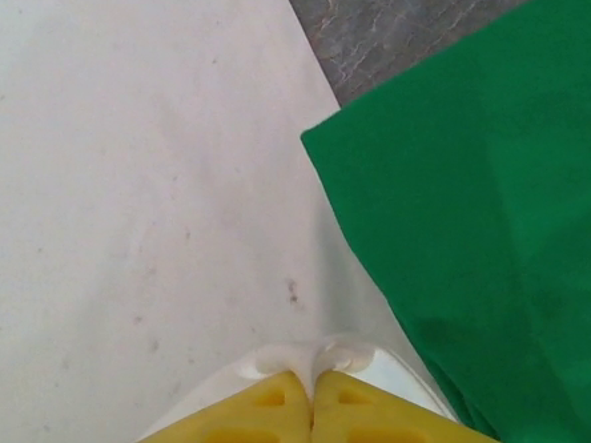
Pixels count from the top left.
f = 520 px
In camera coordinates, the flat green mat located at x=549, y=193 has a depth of 15.0 cm.
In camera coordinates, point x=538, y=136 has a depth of 15.1 cm.
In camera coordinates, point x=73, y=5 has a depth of 26.4 cm.
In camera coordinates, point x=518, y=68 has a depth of 15.3 cm.
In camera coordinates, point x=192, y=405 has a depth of 21.4 cm.
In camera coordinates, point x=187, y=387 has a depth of 22.1 cm.
